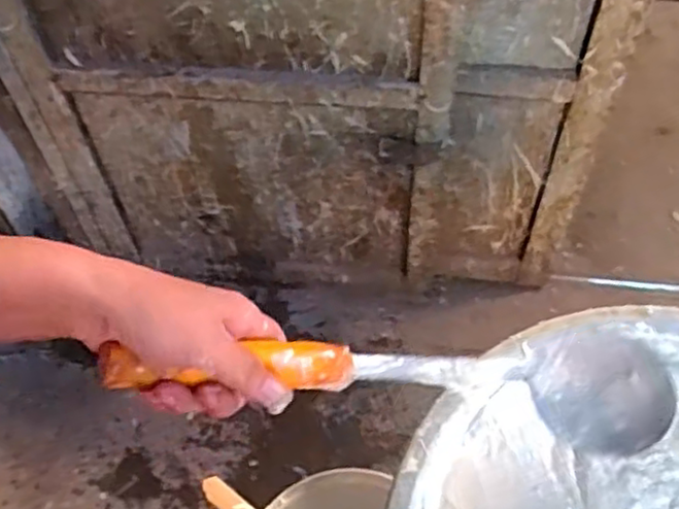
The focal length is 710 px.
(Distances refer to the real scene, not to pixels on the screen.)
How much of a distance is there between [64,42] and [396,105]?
1.762 feet

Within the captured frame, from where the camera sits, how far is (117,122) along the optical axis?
1.252 meters

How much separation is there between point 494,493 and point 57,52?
37.58 inches

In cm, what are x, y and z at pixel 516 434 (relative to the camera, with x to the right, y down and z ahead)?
(16.3, 16.5, 65.7)

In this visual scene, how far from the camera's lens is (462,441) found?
66.2 centimetres

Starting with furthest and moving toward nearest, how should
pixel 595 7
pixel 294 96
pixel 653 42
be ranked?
1. pixel 653 42
2. pixel 294 96
3. pixel 595 7

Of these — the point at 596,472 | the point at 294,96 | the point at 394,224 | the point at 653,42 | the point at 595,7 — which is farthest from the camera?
the point at 653,42

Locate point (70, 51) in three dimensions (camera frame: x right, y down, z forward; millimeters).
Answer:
(-431, -326, 1135)

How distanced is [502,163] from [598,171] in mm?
619

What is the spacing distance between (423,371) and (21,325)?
237 mm

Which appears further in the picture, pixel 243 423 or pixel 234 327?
pixel 243 423

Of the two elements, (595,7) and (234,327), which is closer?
(234,327)

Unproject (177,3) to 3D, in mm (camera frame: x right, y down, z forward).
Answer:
(-236, -366, 1036)

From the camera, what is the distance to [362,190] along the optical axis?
4.228ft

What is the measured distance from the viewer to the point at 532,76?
1.104 meters

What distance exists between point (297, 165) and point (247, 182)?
0.381 feet

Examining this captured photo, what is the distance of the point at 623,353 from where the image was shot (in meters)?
0.491

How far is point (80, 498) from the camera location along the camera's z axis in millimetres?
1306

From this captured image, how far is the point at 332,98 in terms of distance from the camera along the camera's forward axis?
3.613ft

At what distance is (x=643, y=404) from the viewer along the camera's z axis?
49.6 cm

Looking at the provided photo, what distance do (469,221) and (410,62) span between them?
1.437 feet

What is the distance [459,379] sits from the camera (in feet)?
1.532

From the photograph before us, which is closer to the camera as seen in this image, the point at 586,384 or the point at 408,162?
the point at 586,384
